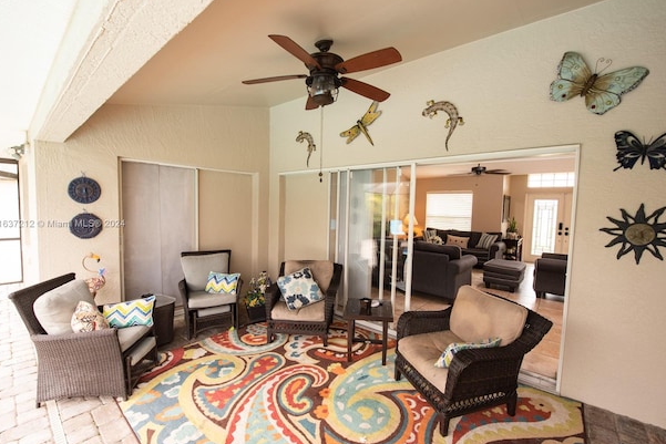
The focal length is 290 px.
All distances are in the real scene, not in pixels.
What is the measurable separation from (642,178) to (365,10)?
7.79 feet

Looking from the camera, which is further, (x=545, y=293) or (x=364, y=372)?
(x=545, y=293)

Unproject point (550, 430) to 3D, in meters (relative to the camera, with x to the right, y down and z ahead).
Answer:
(1.59, 1.52, 2.08)

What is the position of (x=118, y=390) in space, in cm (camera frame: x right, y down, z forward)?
(-172, 135, 235)

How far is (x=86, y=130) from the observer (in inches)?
130

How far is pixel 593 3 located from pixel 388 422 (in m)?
3.52

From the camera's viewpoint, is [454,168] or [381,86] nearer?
[381,86]

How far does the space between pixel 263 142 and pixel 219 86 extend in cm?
140

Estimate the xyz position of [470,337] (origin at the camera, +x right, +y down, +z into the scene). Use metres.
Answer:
(1.18, 0.99, 2.46)

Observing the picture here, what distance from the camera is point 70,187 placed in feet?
10.6

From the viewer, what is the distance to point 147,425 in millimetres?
2105

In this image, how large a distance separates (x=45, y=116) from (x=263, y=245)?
304 cm

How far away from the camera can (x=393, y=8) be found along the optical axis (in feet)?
7.05

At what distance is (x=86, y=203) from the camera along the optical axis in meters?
3.36

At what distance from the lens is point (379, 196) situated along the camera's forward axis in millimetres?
3721

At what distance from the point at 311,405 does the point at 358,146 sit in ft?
9.48

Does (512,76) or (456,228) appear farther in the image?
(456,228)

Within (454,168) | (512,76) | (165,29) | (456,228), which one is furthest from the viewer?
(456,228)

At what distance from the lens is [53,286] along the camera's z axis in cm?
267

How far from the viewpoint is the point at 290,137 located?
4.58 meters

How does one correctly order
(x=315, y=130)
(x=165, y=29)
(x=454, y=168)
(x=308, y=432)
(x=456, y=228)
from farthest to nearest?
1. (x=456, y=228)
2. (x=454, y=168)
3. (x=315, y=130)
4. (x=308, y=432)
5. (x=165, y=29)

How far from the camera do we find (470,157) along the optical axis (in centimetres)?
286

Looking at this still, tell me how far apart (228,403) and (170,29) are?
2.53 m
